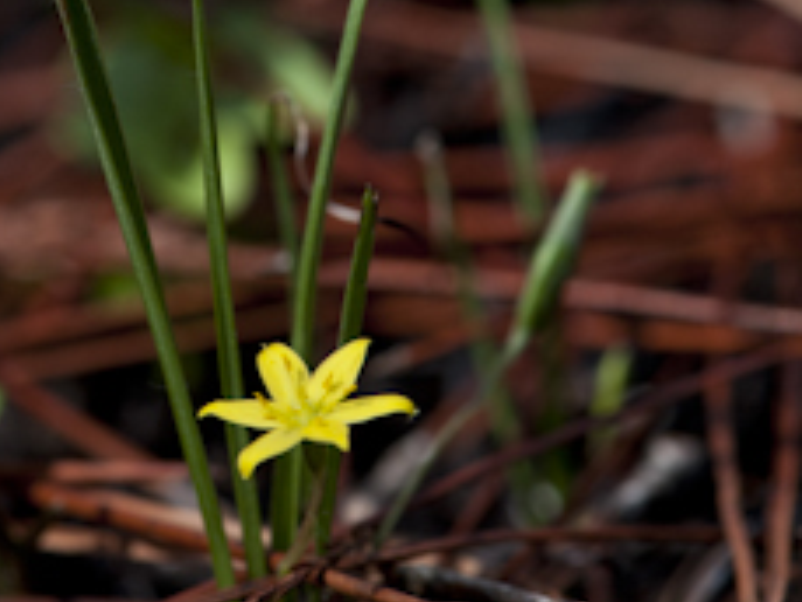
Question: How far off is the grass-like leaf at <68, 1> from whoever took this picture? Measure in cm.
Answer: About 17 cm.

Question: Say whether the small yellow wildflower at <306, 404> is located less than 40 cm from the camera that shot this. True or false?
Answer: True.

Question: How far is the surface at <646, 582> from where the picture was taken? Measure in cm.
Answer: About 21 cm.

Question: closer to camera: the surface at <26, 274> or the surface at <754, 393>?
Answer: The surface at <754, 393>.

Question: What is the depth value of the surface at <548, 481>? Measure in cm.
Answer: About 23 cm.

